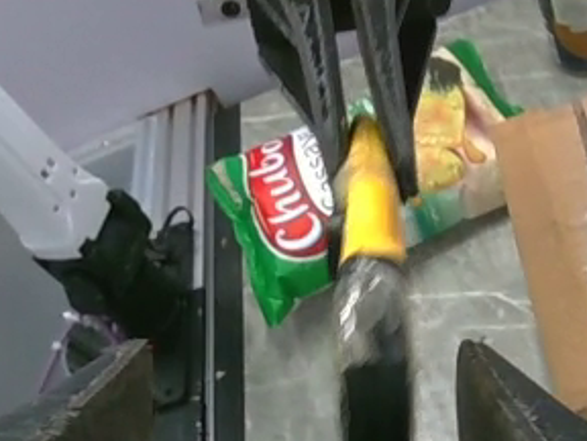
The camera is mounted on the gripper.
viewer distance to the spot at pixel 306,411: 24.3 inches
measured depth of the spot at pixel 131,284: 26.4 inches
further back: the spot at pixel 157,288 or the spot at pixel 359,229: the spot at pixel 157,288
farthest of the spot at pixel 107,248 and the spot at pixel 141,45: the spot at pixel 141,45
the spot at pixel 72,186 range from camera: 23.9 inches
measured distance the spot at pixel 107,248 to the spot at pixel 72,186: 2.2 inches
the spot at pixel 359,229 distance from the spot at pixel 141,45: 31.1 inches
